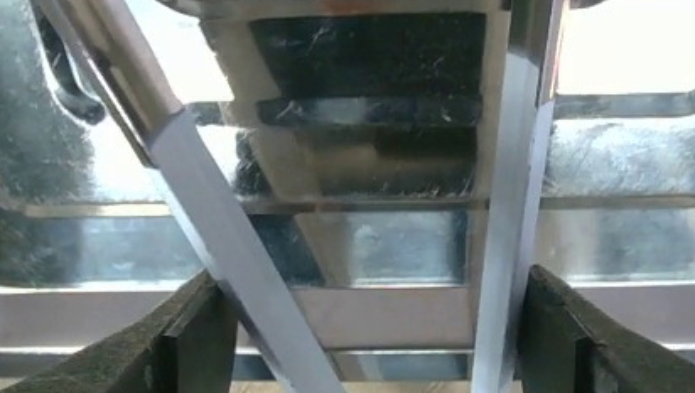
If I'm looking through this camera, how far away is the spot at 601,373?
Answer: It's about 88 millimeters away.
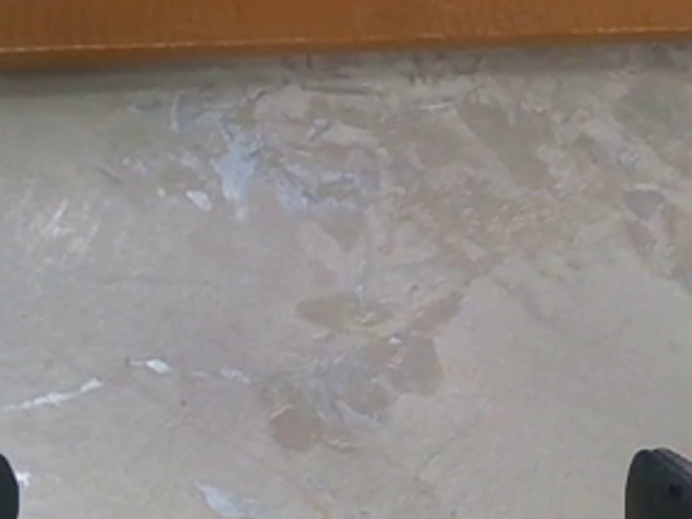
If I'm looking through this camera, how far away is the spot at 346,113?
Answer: It's about 336 millimeters away.
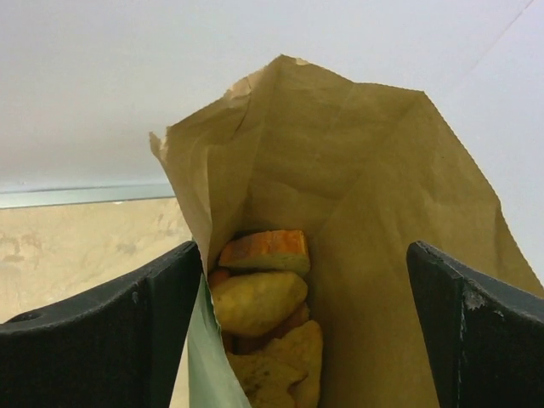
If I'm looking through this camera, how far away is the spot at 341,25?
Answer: It's about 368 millimeters away.
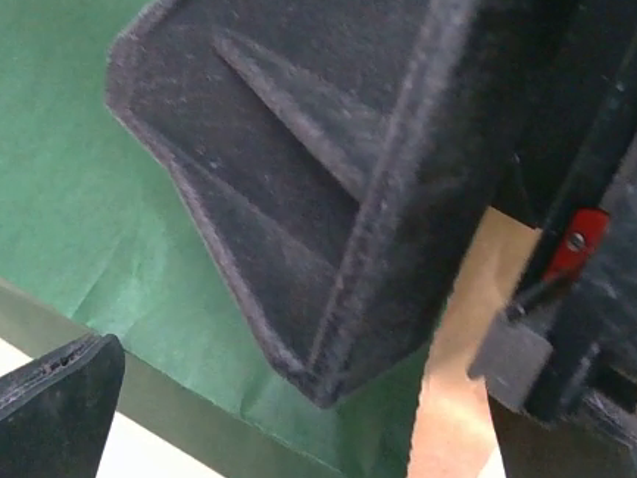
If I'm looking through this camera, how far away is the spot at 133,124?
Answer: It's about 111 millimeters away.
